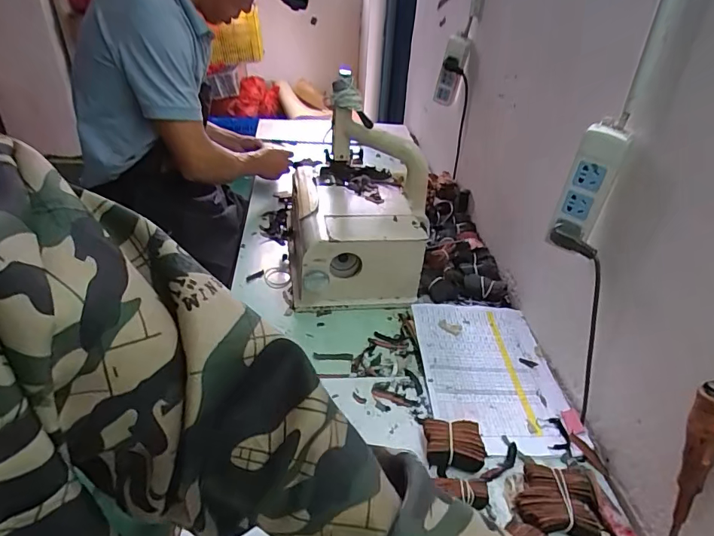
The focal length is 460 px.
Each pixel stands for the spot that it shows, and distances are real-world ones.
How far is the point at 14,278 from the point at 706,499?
60.4 cm

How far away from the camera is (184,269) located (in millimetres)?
262

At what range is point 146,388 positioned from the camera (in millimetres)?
241

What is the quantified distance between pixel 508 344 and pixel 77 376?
691 mm

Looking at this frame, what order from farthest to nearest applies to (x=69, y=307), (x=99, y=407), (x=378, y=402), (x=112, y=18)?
(x=112, y=18) → (x=378, y=402) → (x=99, y=407) → (x=69, y=307)

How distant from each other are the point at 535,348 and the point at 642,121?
0.390m

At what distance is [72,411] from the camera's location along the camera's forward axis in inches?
9.30

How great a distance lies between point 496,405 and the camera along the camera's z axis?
680mm

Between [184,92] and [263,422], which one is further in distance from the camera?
[184,92]

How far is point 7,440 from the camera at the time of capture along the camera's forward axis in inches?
8.44

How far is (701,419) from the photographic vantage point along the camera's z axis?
42.4 cm

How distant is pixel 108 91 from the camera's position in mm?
818

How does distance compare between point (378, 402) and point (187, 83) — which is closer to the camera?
point (378, 402)

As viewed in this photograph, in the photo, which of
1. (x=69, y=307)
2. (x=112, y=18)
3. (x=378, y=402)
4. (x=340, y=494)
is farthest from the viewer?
(x=112, y=18)

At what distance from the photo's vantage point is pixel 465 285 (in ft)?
2.950

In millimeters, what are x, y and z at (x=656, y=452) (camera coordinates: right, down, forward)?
(353, 217, 539)

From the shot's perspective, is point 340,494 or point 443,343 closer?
point 340,494

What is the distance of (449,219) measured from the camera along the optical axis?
108.4 cm

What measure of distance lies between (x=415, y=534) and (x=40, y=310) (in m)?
0.223

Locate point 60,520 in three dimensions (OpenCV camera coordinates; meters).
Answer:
(-0.162, 0.138, 0.251)

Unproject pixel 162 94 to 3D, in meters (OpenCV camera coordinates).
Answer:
(-0.341, -0.304, 0.800)

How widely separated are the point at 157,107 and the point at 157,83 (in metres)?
0.042

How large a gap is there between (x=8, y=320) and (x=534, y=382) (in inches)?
27.38
